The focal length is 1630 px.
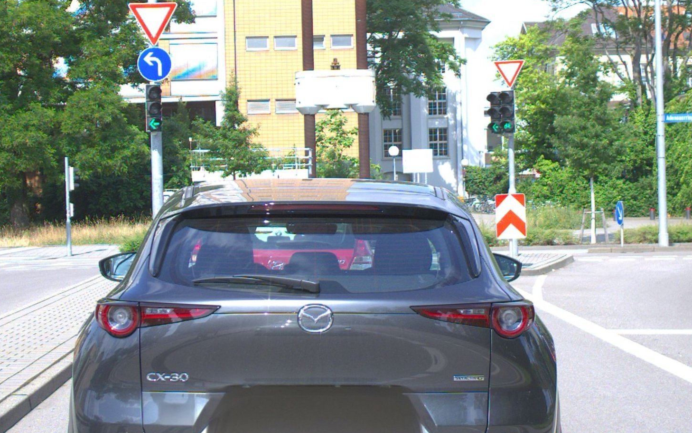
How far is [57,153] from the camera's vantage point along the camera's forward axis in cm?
6572

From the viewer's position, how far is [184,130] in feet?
245

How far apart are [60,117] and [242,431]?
201 feet

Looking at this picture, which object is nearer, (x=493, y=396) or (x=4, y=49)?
(x=493, y=396)

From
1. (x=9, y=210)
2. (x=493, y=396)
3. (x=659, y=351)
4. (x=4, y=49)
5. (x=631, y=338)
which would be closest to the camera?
(x=493, y=396)

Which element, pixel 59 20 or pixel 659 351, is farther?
pixel 59 20

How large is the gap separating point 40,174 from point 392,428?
221 ft

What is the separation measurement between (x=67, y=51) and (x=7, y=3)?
1308 centimetres

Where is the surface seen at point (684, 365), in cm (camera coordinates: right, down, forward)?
(288, 126, 1396)

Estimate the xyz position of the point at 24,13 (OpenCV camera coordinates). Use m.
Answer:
(-12.76, -7.99, 64.18)

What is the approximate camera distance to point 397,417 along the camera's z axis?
5525 mm

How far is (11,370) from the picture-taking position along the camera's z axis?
12247mm

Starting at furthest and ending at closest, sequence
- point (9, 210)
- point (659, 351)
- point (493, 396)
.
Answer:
point (9, 210) > point (659, 351) > point (493, 396)

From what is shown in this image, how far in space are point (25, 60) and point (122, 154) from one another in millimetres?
5763

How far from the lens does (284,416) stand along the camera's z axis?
5460 mm

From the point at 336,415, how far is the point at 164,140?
6931 cm

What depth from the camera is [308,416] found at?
5.46 m

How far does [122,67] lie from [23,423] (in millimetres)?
58471

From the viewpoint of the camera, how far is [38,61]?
65634 mm

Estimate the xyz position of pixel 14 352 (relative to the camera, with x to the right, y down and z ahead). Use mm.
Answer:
(-2791, 1138, 13638)

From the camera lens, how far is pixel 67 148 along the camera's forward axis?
6606 cm

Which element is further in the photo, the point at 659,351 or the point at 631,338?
the point at 631,338

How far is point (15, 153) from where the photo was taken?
64938 millimetres
